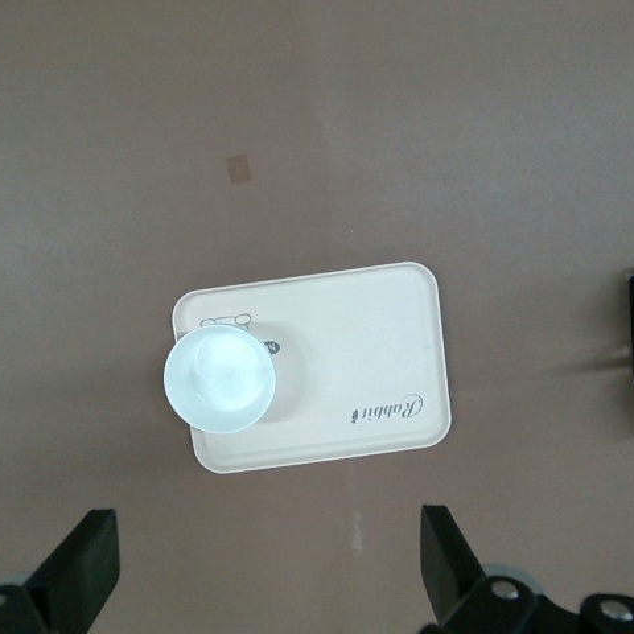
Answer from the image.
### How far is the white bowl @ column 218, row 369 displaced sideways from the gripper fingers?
I'd say 8.8 cm left.

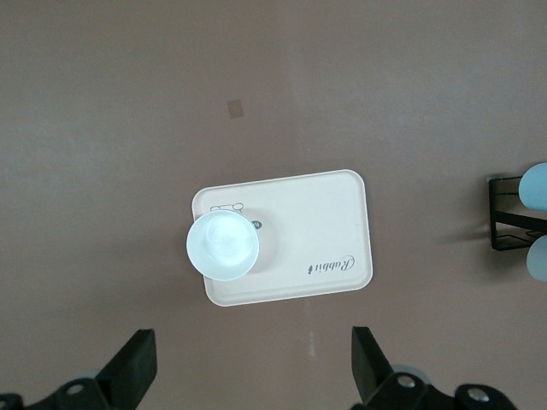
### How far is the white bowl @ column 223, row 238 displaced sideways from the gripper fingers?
I'd say 8.3 cm left.

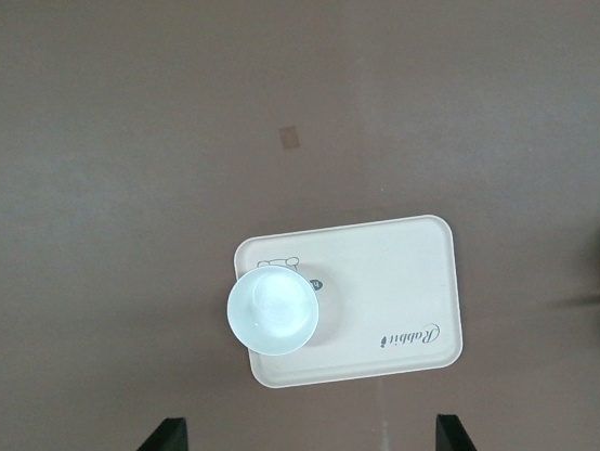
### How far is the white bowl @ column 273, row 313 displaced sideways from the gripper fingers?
I'd say 8.3 cm left.

